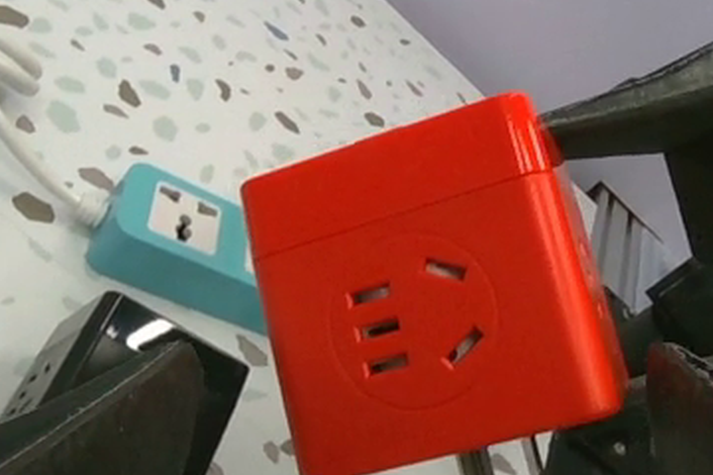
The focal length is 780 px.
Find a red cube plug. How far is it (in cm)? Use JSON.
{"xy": [438, 317], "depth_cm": 13.4}
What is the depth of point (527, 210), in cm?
13.3
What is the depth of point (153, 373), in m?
0.125
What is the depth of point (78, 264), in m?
0.346
